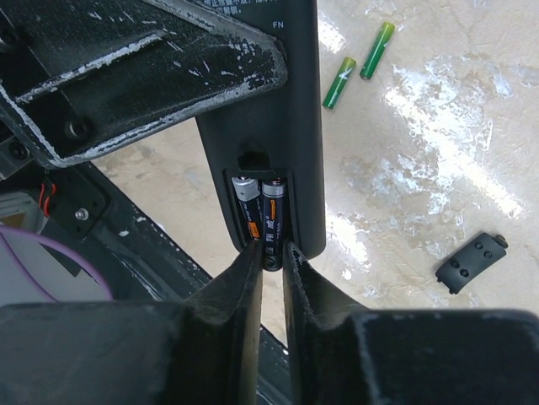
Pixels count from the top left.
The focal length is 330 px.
[request] Determine the left-right offset of the small battery at (248,191) from the fingertips. No need to be exact.
[reply] 1 centimetre to the left
